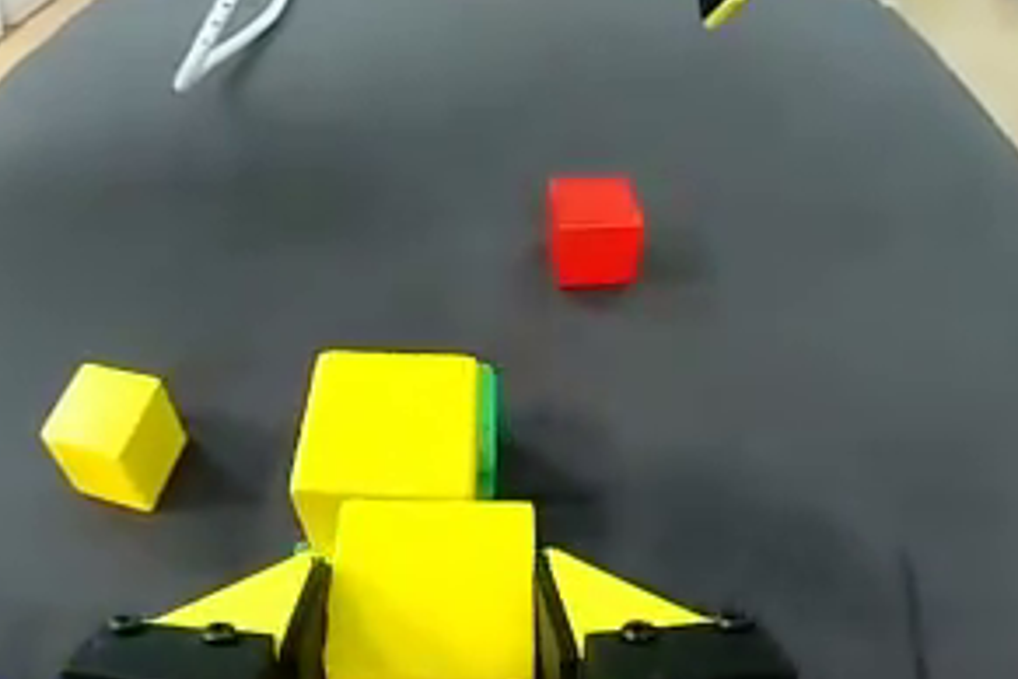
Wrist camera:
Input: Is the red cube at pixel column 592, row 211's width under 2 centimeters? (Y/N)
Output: N
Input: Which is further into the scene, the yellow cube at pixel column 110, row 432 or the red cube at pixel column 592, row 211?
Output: red cube
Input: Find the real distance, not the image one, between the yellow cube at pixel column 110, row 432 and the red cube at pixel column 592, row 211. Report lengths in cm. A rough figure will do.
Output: 18
